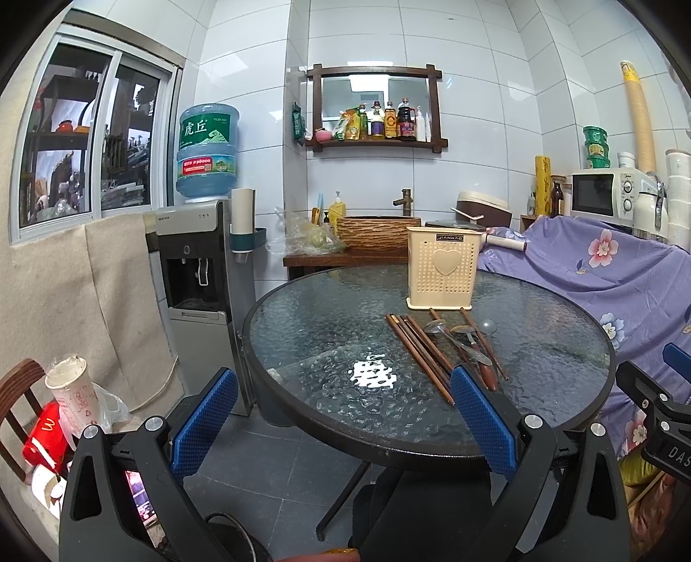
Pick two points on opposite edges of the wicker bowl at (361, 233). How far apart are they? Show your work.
Real size ≈ 14.5 cm
Edges: (378, 251), (379, 216)
Size in pixels = √((379 − 378)² + (251 − 216)²) = 35 px
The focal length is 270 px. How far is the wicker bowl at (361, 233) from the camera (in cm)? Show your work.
Depth = focal length × real size ÷ size in pixels = 270 × 14.5 ÷ 35 = 111.9 cm
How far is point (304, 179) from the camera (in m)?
1.332
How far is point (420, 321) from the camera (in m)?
0.458
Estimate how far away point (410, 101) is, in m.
1.202
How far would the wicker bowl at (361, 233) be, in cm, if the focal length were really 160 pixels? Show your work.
Depth = focal length × real size ÷ size in pixels = 160 × 14.5 ÷ 35 = 66.3 cm
